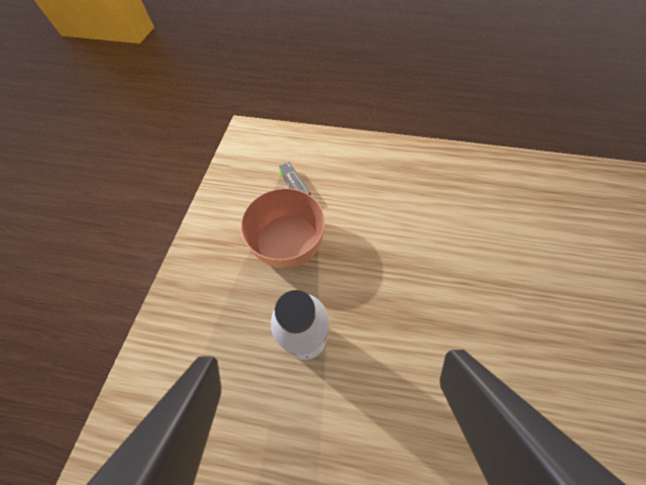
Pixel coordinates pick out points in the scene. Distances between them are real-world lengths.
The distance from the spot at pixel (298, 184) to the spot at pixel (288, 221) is 6 centimeters.
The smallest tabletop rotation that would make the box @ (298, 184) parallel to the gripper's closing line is 62 deg.
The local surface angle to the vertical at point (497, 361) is 90 deg.
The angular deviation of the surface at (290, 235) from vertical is 90 deg.
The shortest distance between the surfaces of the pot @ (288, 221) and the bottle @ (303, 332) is 6 centimeters.
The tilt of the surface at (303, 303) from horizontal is 0 deg.
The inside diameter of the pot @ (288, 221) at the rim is 11 centimeters.
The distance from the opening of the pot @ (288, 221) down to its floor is 5 centimeters.
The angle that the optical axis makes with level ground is 63 deg.
